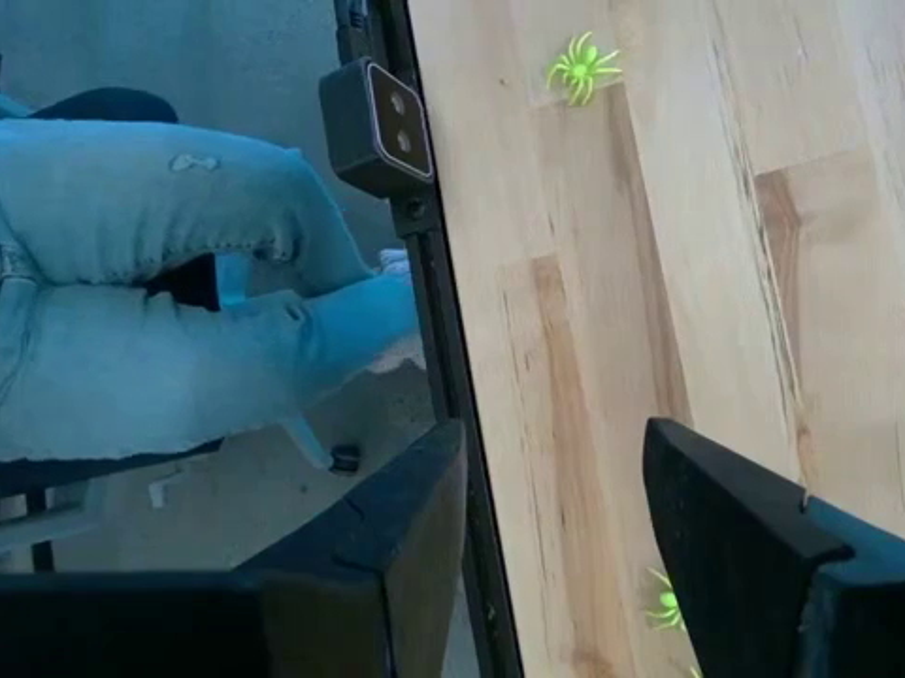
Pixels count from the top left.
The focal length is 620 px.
Operator: Does reaching the light green spider seen at (579, 64) mean moving the hand left or right? Use a full sentence.
Robot: From the hand's current position, the light green spider seen at (579, 64) is to the right.
Operator: In the end effector frame, what up/down move lines me up with the light green spider seen at (579, 64)? Use a full sentence.
Robot: The up/down move of the end effector in its own frame that lines it up with the light green spider seen at (579, 64) is 2.9 inches up.
Operator: Report the distance the light green spider seen at (579, 64) lies ahead of the fingertips along the gripper's heading. Use a full sentence.
Robot: Moving straight along its axis, the tool tip reaches the level of the light green spider seen at (579, 64) after 8.3 inches.
